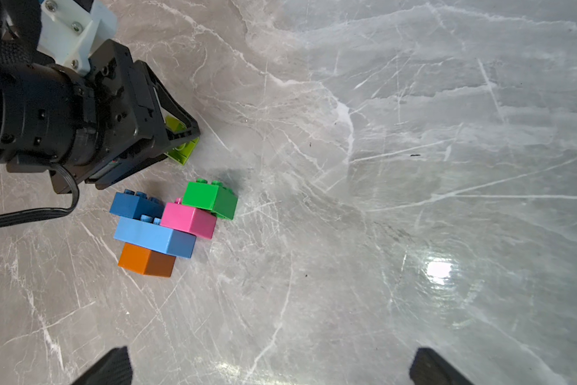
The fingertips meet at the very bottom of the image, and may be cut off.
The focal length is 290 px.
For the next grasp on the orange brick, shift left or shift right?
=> left
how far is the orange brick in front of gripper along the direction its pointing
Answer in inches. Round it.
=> 5
